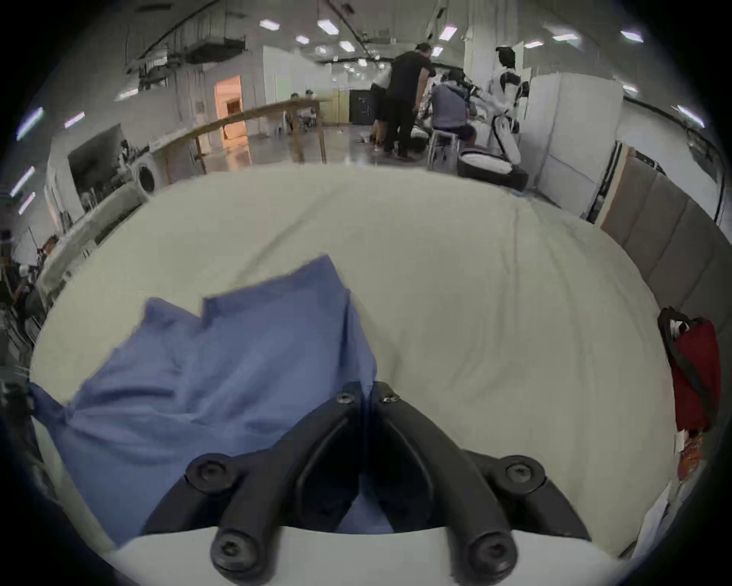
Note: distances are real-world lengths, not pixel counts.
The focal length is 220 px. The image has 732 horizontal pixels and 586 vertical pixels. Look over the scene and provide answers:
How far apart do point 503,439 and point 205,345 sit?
26.8 cm

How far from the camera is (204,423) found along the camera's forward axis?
0.376ft

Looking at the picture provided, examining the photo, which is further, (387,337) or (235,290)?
(235,290)

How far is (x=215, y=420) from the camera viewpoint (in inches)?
4.63

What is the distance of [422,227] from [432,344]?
21.1cm

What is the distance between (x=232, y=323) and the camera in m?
0.173

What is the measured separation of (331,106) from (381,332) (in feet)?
25.531

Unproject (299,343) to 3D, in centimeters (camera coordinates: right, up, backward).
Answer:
(-5.2, -3.9, -16.1)

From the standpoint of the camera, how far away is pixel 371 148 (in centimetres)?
289.0

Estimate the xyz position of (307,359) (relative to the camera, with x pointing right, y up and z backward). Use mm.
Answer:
(-44, -49, -153)

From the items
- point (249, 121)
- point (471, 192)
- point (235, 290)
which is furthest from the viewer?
point (249, 121)

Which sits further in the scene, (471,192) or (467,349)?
(471,192)

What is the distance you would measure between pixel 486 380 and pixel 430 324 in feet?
0.252

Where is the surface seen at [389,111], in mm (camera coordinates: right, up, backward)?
(269, 2070, -1882)

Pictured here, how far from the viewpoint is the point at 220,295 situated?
22.3cm

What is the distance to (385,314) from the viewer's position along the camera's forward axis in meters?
0.215

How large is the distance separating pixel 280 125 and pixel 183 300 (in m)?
6.991

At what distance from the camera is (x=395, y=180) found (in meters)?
0.501

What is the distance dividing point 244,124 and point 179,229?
7.256 meters

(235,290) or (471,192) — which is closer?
(235,290)

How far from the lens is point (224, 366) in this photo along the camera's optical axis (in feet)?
0.478

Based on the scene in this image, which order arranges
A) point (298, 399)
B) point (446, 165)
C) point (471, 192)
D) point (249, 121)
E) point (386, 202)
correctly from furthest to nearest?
1. point (249, 121)
2. point (446, 165)
3. point (471, 192)
4. point (386, 202)
5. point (298, 399)

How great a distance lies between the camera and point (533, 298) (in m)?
0.230
